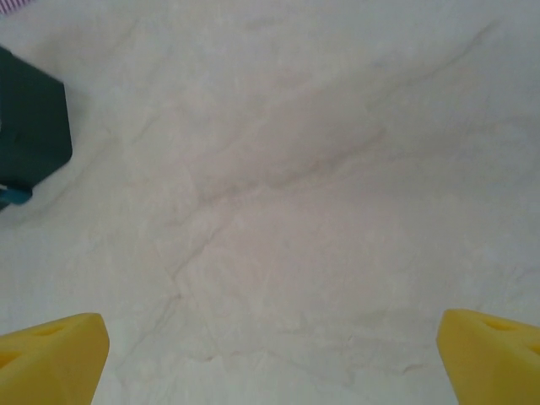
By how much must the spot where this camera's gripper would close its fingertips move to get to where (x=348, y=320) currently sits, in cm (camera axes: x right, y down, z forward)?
(5.1, 4.0, 11.9)

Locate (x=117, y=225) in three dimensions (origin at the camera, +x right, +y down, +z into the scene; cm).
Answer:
(-14.3, 2.1, 31.7)

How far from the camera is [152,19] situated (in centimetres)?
36.6

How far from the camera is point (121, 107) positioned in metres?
0.35

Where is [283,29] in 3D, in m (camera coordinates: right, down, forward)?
(0.015, -0.150, 0.286)

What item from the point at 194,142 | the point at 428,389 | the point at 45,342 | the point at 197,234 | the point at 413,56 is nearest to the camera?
the point at 45,342

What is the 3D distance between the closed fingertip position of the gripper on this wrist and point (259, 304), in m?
0.15

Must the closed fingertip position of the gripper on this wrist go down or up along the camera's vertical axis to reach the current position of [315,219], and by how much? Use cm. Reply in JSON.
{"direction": "up", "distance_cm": 2.4}

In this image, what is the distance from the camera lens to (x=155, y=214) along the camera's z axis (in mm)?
300

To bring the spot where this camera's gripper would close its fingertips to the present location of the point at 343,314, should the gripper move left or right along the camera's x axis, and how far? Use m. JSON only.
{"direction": "right", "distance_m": 0.049}

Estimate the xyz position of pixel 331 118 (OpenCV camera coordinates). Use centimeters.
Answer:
(4.9, -6.4, 24.8)

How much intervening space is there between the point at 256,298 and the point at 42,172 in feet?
0.97

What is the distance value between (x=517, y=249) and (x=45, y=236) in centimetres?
42.3

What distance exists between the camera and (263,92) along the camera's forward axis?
27.9 centimetres

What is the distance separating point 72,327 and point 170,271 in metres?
0.20

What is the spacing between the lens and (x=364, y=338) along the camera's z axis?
0.675ft

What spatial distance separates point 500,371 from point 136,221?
0.29 meters

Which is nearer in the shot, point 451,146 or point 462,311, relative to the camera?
point 462,311

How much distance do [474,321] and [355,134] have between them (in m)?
0.18

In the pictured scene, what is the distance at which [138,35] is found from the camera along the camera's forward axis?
37.0 centimetres

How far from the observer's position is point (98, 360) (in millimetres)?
91

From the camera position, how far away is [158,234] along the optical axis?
0.964 ft

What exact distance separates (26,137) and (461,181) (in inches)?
15.33

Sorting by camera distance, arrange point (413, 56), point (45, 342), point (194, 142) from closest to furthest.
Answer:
point (45, 342), point (413, 56), point (194, 142)

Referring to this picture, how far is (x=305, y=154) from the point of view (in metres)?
0.25

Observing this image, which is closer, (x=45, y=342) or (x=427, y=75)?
(x=45, y=342)

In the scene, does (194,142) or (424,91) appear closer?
(424,91)
